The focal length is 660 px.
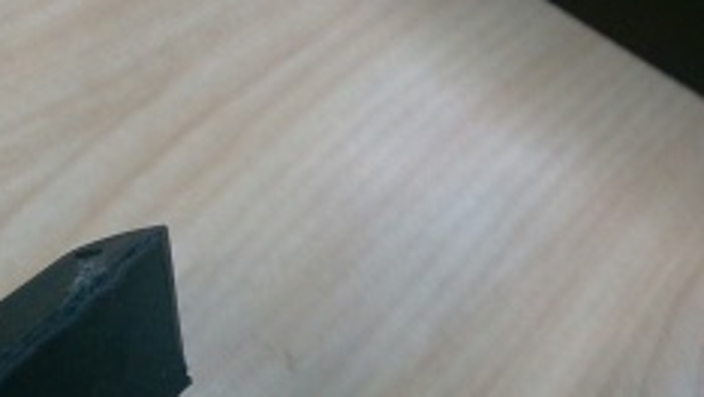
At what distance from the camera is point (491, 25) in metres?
0.169

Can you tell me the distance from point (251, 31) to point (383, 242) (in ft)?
0.227

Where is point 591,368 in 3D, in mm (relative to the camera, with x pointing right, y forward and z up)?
(45, 116, -32)

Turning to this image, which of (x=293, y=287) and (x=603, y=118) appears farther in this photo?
(x=603, y=118)

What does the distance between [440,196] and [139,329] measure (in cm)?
7.5

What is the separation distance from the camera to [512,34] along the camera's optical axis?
0.549 feet

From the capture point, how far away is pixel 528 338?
0.394ft

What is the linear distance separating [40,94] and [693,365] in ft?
0.496

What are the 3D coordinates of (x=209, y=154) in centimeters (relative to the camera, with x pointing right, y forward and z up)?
(-3.0, 14.7, 0.9)

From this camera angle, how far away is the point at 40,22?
6.77 inches

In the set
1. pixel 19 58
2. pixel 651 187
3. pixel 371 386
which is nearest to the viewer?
pixel 371 386

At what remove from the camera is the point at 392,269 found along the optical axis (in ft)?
0.424

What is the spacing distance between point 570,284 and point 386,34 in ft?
0.261

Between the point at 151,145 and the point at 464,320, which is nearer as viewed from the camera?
the point at 464,320

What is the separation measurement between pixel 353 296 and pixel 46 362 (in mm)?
67

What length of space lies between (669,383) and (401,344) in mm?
51

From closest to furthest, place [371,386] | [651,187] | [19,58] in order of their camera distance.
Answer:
[371,386], [651,187], [19,58]

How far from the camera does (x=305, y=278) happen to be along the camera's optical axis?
0.423ft

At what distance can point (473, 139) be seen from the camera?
0.148 meters

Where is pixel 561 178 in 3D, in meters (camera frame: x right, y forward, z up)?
(0.046, 0.141, 0.004)

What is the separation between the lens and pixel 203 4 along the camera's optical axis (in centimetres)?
17.5

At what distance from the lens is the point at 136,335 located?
79 mm

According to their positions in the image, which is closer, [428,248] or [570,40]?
[428,248]
